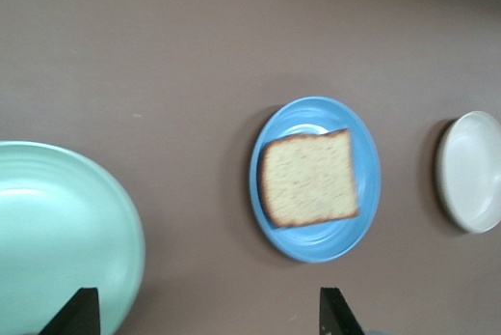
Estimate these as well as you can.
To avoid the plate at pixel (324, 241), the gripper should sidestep left.
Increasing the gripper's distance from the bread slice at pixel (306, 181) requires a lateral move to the left.
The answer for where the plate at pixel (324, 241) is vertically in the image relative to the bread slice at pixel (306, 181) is down.
